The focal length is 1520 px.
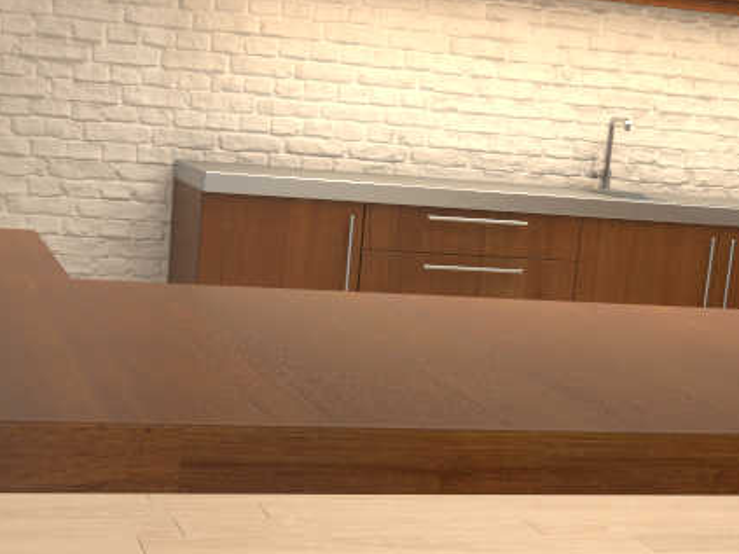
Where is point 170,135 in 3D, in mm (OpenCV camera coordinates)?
(-769, -541, 5953)

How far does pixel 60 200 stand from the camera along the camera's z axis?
5.86 m

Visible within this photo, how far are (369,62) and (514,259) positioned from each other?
1019 mm

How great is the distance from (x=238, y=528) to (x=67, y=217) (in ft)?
6.61

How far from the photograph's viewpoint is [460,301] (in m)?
2.60

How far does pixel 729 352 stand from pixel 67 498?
2626 millimetres

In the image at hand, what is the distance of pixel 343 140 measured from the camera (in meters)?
6.16

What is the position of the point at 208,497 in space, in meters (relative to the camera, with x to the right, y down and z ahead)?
(-0.49, 0.67, 4.58)

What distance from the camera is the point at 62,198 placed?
586 centimetres

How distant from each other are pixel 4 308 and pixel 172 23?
392 centimetres

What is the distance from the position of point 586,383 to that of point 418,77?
4384 mm

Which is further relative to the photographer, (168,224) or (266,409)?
(168,224)

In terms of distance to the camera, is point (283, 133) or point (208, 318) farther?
point (283, 133)

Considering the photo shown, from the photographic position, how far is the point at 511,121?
20.9ft

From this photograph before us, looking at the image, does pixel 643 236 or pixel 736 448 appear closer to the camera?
pixel 736 448

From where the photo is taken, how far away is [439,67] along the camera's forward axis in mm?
6231

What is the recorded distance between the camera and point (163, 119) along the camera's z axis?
5.94 metres

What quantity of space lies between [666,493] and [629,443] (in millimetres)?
78

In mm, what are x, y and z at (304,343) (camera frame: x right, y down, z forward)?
(-87, 90, 2043)

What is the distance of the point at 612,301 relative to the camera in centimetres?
594

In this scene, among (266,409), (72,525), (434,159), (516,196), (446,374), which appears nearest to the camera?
(266,409)

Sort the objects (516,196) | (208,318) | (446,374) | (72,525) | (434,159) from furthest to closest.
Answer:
(434,159) → (516,196) → (72,525) → (208,318) → (446,374)

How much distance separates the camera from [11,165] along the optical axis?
19.0 ft
